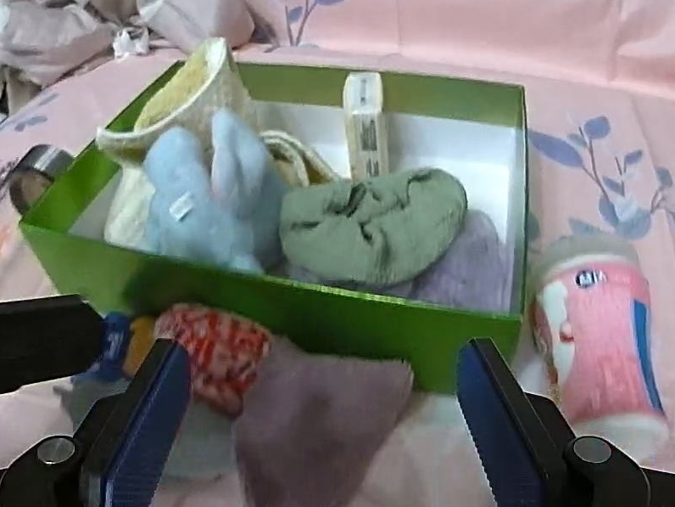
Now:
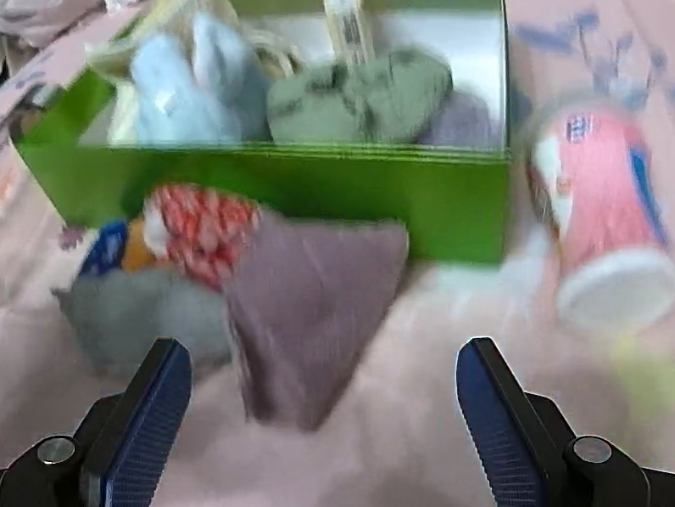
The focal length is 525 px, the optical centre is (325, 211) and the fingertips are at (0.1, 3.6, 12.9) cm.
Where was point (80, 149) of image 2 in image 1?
[85, 239]
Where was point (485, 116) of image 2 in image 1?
[495, 243]
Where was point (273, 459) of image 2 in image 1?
out of view
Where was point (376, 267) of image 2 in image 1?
[380, 401]
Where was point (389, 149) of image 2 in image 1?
[404, 296]
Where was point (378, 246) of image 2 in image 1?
[384, 382]
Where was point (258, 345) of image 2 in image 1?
[262, 469]
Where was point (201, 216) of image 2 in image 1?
[213, 343]
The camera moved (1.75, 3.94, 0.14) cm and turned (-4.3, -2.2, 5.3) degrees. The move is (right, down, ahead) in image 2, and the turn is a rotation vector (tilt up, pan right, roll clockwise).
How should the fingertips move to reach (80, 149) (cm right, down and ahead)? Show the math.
Same point in image 1: (85, 239)
Lens distortion: too large to triangulate
Estimated depth ≈ 24.7 cm
Right of the camera ≈ -12.5 cm
Down from the camera ≈ -3.2 cm
From the fingertips = (right, down, depth) - fingertips = (-12.5, -3.2, 24.7) - (0.1, 3.6, 12.9) = (-12.6, -6.8, 11.8) cm
Between the fingers? no
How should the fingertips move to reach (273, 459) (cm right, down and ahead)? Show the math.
Same point in image 1: out of view, so can't triangulate
Estimated depth ≈ 18.9 cm
Right of the camera ≈ -2.0 cm
Down from the camera ≈ 9.7 cm
From the fingertips = (right, down, depth) - fingertips = (-2.0, 9.7, 18.9) - (0.1, 3.6, 12.9) = (-2.1, 6.1, 6.0) cm
Between the fingers? no
